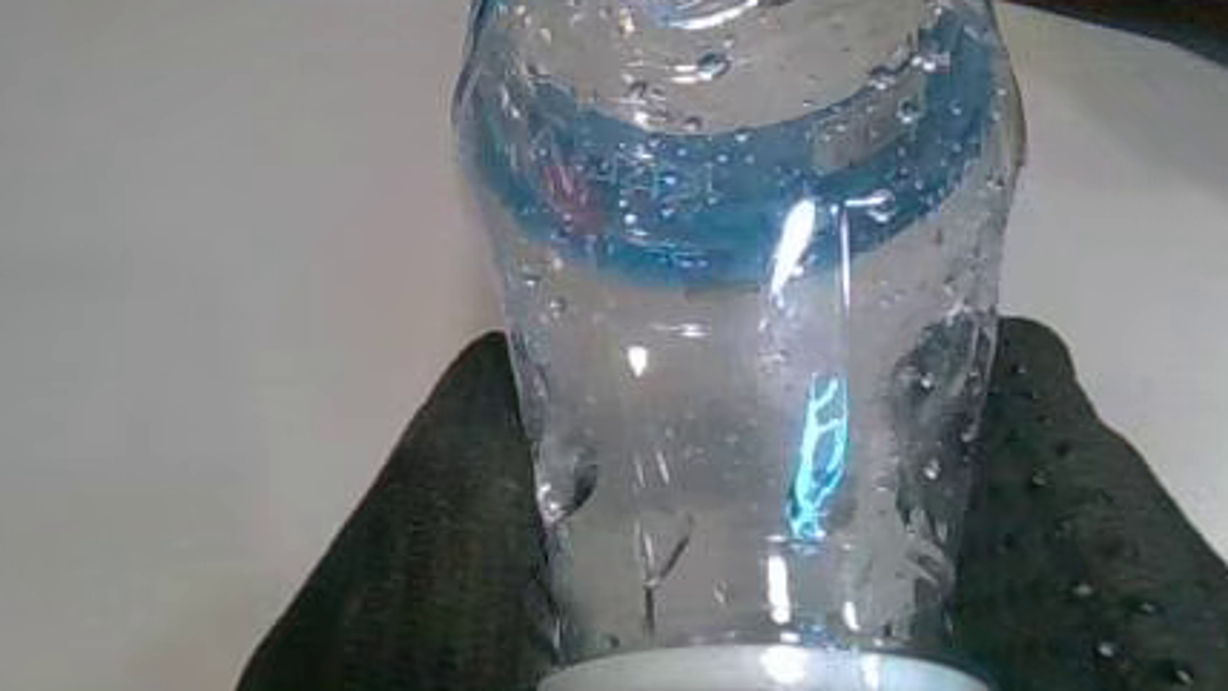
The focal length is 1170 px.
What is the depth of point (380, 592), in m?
0.066
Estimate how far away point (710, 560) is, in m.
0.070
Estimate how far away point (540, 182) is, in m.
0.085
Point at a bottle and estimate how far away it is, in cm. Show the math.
Pixel: (738, 116)
Edge pixels: (503, 296), (994, 296)
Apparent span = 994 − 503 = 491 px
True span ≈ 3.5 cm
Depth = focal length × true span ÷ apparent span = 1170 × 3.5 ÷ 491 = 8.3 cm
